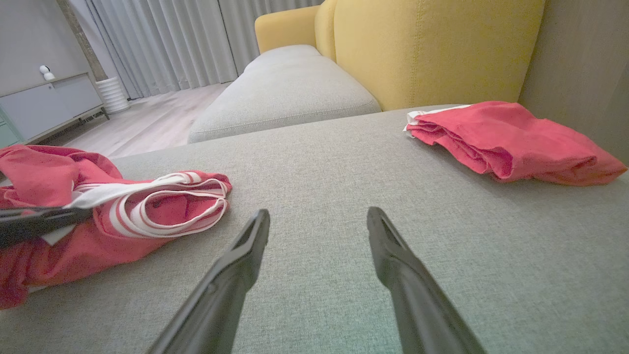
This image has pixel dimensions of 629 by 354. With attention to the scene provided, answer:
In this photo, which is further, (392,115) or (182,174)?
(392,115)

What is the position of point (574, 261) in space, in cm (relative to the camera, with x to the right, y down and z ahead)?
(18.9, 4.7, 16.7)

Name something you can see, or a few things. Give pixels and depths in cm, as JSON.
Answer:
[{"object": "garment", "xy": [147, 206], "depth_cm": 20.0}, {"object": "yellow sofa", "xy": [432, 49], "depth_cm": 52.0}]

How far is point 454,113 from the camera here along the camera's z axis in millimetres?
284

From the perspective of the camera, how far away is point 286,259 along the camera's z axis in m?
0.19

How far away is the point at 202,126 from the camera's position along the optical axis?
66.4cm

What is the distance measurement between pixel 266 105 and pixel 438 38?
44.6 cm

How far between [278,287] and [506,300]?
0.505ft

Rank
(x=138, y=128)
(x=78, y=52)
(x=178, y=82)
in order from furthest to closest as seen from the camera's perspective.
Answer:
(x=178, y=82), (x=78, y=52), (x=138, y=128)

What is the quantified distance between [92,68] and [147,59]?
0.73 metres

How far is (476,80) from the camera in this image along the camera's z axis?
553mm

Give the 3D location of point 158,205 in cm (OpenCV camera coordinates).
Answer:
(-13.6, 0.8, 21.0)

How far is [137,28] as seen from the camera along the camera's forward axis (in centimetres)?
308.2

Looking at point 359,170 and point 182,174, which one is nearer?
point 182,174

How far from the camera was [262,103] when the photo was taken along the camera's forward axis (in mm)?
695

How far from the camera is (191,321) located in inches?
2.35

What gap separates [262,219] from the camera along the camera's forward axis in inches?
3.94

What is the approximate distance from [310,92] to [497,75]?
47.1 centimetres
